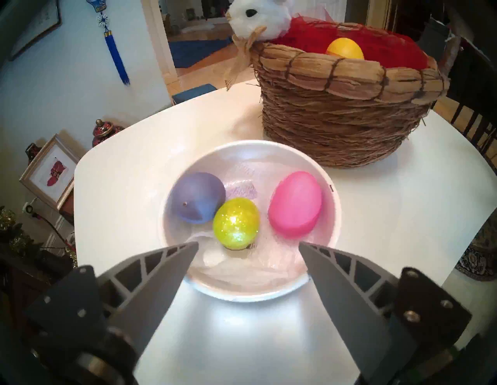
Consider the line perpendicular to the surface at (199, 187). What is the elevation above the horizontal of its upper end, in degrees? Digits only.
78
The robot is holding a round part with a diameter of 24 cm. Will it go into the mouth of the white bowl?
No.
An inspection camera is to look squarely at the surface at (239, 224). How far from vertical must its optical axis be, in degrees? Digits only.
24
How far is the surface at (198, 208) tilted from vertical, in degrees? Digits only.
46
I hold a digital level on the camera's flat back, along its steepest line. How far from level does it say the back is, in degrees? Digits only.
37
